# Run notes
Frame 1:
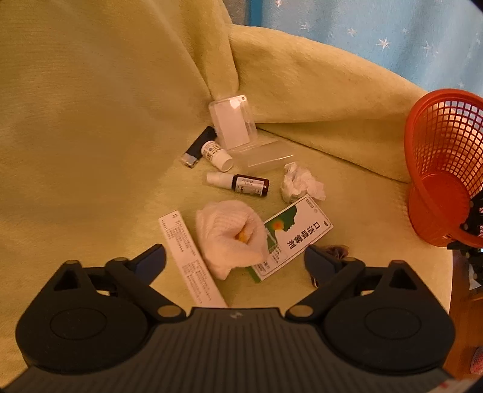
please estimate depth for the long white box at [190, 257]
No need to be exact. around 220 millimetres
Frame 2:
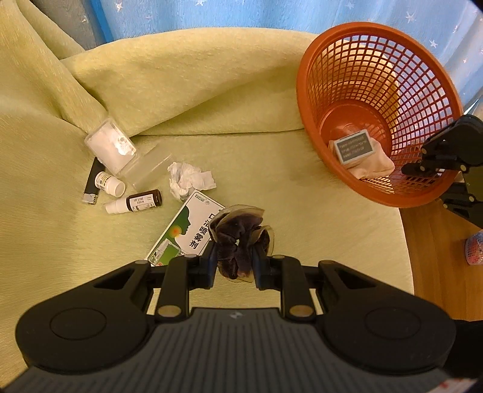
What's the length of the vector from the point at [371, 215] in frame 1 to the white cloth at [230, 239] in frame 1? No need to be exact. around 240 millimetres
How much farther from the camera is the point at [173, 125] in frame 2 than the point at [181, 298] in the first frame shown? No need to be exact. 75 millimetres
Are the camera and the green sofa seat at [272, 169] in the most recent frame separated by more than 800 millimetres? nope
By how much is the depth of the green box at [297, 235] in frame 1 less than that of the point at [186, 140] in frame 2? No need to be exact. 96 millimetres
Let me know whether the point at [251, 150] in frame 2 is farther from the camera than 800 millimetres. nope
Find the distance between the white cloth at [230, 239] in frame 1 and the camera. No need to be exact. around 207 millimetres
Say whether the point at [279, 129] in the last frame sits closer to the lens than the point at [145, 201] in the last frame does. nope
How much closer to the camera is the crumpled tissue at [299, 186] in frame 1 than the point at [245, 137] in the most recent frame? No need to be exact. 76 millimetres
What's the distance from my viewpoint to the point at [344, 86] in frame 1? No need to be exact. around 264 millimetres
